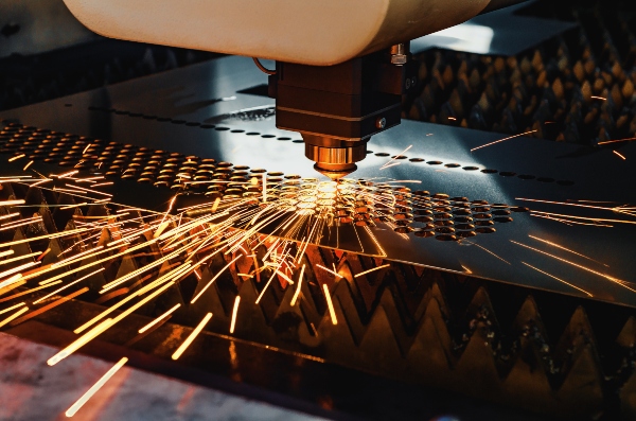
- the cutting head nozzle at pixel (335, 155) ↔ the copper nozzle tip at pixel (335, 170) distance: 2 cm
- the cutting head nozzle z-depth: 83 cm
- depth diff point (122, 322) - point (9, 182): -16 cm
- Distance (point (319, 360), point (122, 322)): 15 cm
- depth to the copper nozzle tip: 84 cm
